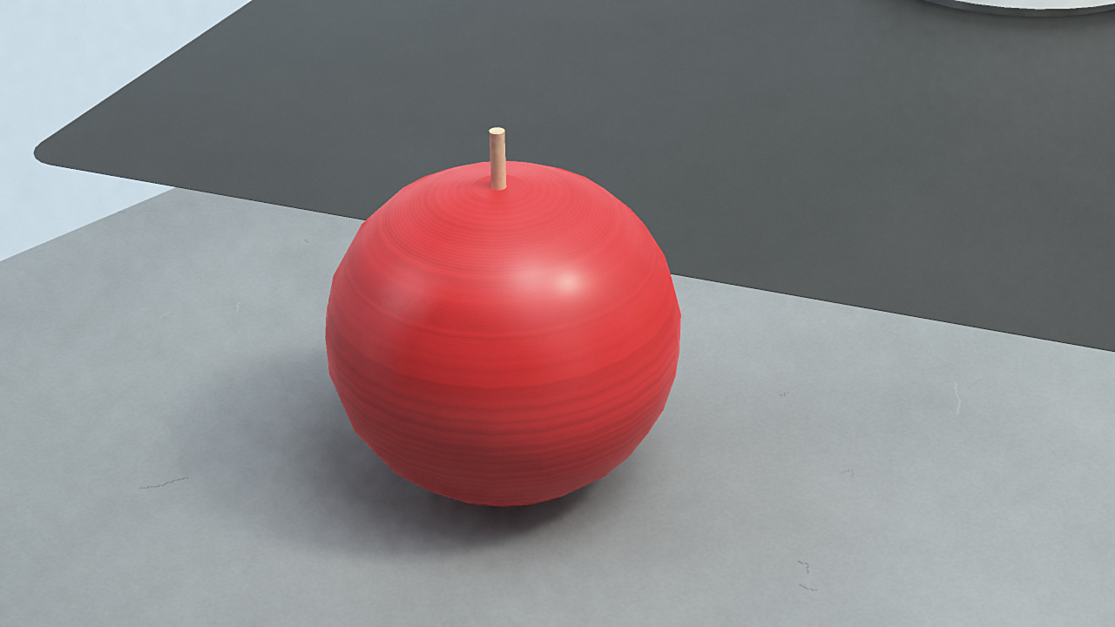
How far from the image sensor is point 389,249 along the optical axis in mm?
245

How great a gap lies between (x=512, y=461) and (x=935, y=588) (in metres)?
0.07

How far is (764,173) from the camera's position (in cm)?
37.8

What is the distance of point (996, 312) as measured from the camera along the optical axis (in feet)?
1.06

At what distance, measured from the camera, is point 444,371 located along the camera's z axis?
0.24 meters

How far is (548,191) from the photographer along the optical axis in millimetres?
251

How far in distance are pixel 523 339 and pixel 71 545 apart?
9.0 cm

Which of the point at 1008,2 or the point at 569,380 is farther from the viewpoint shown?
the point at 1008,2

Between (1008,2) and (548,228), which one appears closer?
(548,228)

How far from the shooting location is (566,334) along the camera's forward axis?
237 mm

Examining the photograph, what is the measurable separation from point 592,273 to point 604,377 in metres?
0.02

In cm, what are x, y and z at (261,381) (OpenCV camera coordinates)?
(-5.9, 1.4, 30.4)

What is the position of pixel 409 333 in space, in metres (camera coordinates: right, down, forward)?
(-0.023, 0.003, 0.238)

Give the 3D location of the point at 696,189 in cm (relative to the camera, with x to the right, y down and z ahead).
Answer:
(3.4, -3.0, 37.1)

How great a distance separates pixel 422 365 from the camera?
238 millimetres

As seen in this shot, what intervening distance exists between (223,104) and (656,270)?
0.20 m

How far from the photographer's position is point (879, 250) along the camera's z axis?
13.59 inches

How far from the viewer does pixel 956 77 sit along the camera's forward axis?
1.399 feet

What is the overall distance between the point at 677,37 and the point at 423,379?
0.793ft

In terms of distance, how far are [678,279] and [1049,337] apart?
0.08 meters
